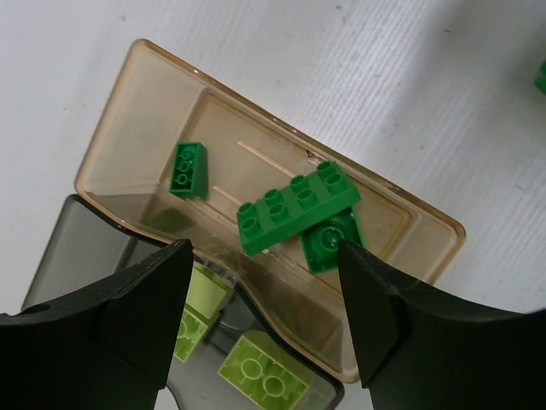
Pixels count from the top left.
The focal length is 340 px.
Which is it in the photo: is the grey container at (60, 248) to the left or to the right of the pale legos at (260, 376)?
Left.

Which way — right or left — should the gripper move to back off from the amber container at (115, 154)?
Right.

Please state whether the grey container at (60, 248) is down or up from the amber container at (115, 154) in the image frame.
Down.

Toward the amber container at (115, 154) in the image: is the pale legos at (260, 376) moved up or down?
Up.

